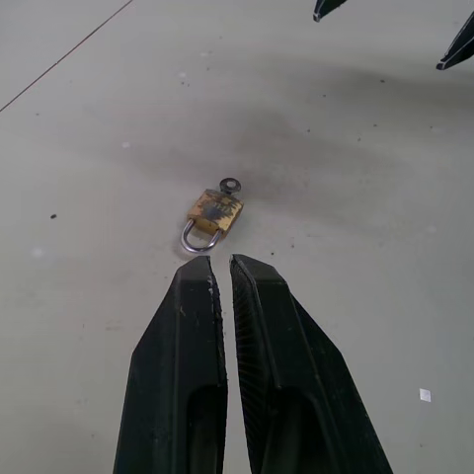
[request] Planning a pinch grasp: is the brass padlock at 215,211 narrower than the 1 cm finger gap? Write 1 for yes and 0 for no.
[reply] 0
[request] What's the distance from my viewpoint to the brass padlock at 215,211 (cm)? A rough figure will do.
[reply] 21 cm
